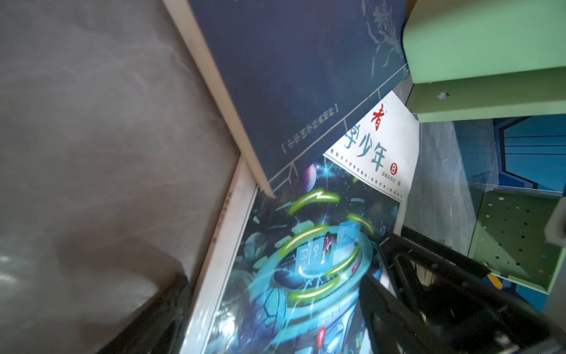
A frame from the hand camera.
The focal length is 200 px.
Between the spot at (132, 112) and the spot at (363, 37), the one that lies farther from the camera is the spot at (363, 37).
The camera sees the spot at (266, 250) at a depth of 116 mm.
Looking at the spot at (418, 289) and the spot at (282, 81), what sits nearer the lens is the spot at (282, 81).
The spot at (143, 56) lies at roughly 77 mm from the camera.
Looking through the camera, the spot at (114, 151) is about 75 mm away.
The estimated distance from the spot at (363, 37) to the spot at (282, 81) is 78 mm.
A string stretched from the spot at (418, 289) to the spot at (143, 56) would measure 201 mm.
